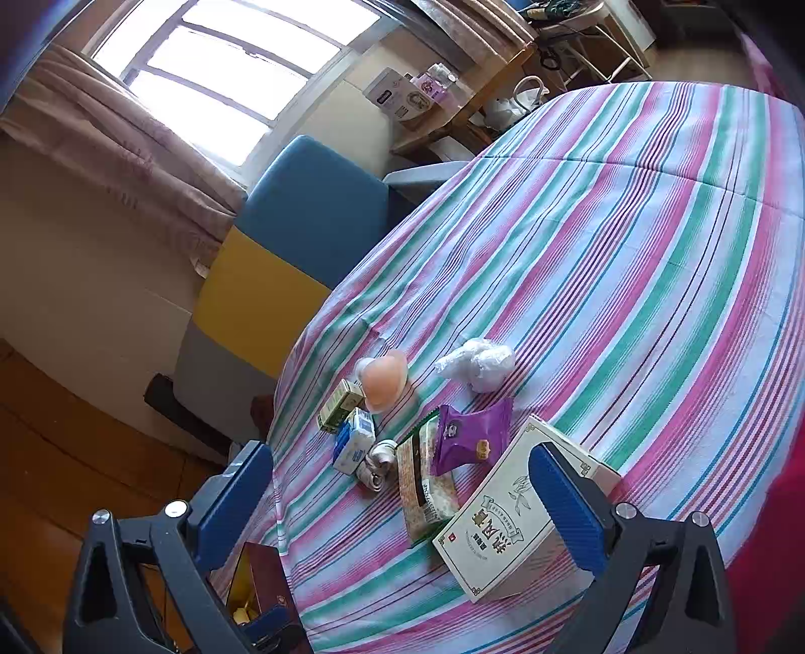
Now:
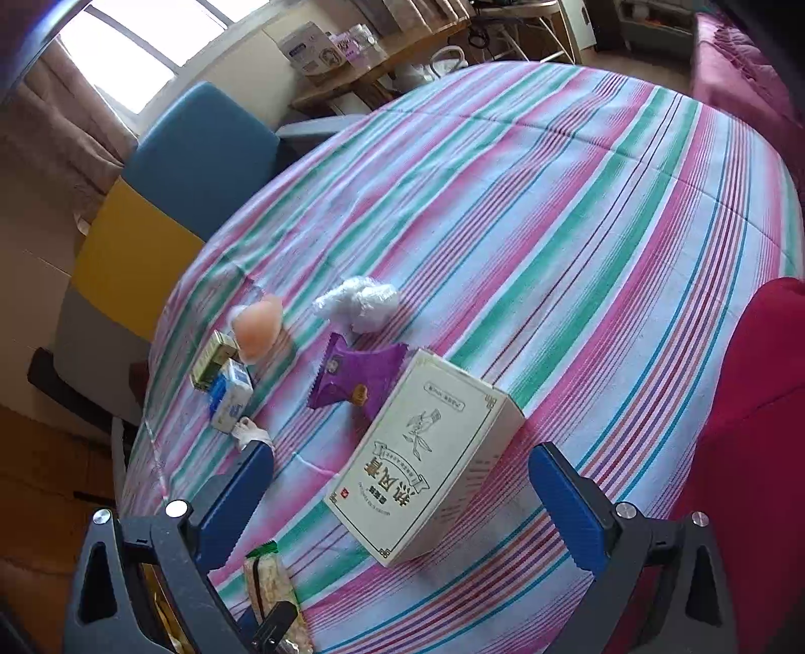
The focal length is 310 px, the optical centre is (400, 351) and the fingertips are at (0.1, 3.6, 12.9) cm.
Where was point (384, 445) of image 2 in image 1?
[491, 499]
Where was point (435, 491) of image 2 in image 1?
[528, 543]
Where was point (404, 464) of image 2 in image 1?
[506, 518]
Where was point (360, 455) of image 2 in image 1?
[470, 506]
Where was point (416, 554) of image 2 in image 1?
[504, 595]
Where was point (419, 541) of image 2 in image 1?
[507, 584]
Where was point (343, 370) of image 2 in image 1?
[463, 431]
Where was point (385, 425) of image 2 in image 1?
[494, 483]
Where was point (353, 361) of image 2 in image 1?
[472, 422]
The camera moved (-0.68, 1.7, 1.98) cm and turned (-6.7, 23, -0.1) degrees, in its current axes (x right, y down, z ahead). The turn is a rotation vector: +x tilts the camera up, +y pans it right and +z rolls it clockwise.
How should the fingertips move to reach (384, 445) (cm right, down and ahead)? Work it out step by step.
Same point in image 1: (491, 499)
Lens distortion: too large to triangulate
Depth: about 14.1 cm
Right of the camera = (x - centre x) * depth / focal length = (384 - 400) * 14.1 / 310 = -0.7 cm
Down from the camera = (y - centre y) * depth / focal length = (445 - 351) * 14.1 / 310 = 4.3 cm
From the fingertips = (right, down, depth) - fingertips = (-0.7, 4.3, 14.1) - (0.1, 3.6, 12.9) = (-0.8, 0.7, 1.2) cm
Between the fingers? maybe
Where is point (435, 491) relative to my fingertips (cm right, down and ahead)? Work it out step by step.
Same point in image 1: (528, 543)
Lens distortion: too large to triangulate
Depth: about 12.0 cm
Right of the camera: about 1.5 cm
Down from the camera: about 5.9 cm
From the fingertips = (right, down, depth) - fingertips = (1.5, 5.9, 12.0) - (0.1, 3.6, 12.9) = (1.4, 2.3, -0.9) cm
Between the fingers? no
